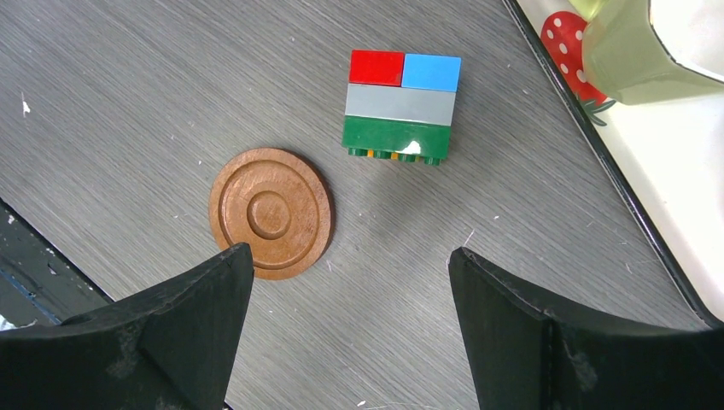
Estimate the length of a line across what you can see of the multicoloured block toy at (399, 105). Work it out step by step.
Physical span: about 6.3 cm
Edges: (347, 100), (453, 111)
Apparent span = sqrt((453 - 347)^2 + (111 - 100)^2) = 107 px
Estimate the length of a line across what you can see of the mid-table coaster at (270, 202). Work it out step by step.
Physical span: about 10.8 cm
Edges: (220, 172), (323, 251)
Apparent span = sqrt((323 - 220)^2 + (251 - 172)^2) = 130 px
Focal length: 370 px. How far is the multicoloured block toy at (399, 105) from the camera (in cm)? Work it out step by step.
Depth = focal length * physical span / apparent span = 370 * 6.3 / 107 = 21.8 cm
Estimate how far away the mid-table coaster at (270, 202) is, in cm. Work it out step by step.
Depth = focal length * physical span / apparent span = 370 * 10.8 / 130 = 30.7 cm
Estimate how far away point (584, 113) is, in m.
0.238
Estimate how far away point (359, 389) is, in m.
0.317
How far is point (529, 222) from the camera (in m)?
0.269
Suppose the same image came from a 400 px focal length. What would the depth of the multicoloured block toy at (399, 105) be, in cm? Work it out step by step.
Depth = focal length * physical span / apparent span = 400 * 6.3 / 107 = 23.6 cm
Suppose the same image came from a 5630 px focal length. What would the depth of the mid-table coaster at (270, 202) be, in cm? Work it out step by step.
Depth = focal length * physical span / apparent span = 5630 * 10.8 / 130 = 467.7 cm
